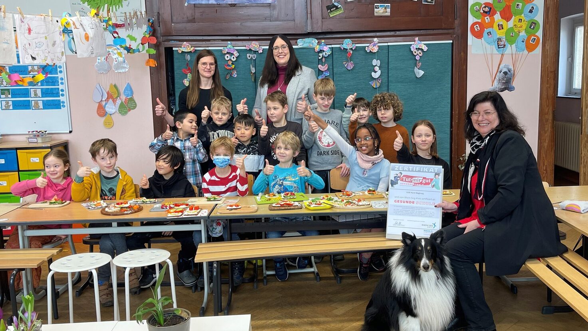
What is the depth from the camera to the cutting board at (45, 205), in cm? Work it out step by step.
Edges: (26, 205), (69, 203)
Real span across the line of sight ~ 30.4 cm
Apparent span = sqrt((69 - 26)**2 + (205 - 203)**2) = 43 px
Focal length ~ 480 px
Distance from the camera = focal length * real span / apparent span = 480 * 30.4 / 43 = 339.3 cm
